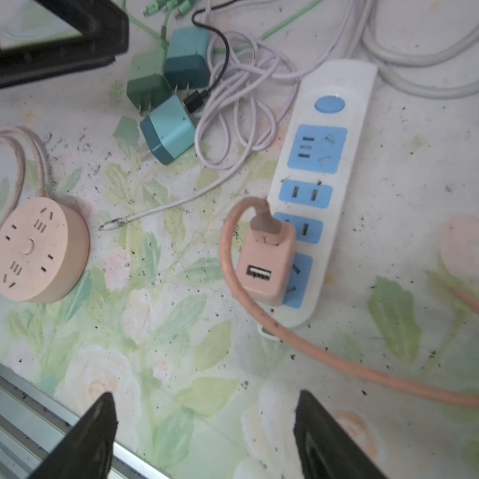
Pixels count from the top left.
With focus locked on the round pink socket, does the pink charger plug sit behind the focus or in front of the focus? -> in front of the focus
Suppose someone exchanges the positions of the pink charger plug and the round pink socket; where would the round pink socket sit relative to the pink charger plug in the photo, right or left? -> right
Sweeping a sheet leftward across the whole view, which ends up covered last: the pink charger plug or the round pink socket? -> the round pink socket
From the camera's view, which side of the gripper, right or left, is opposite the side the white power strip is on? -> left
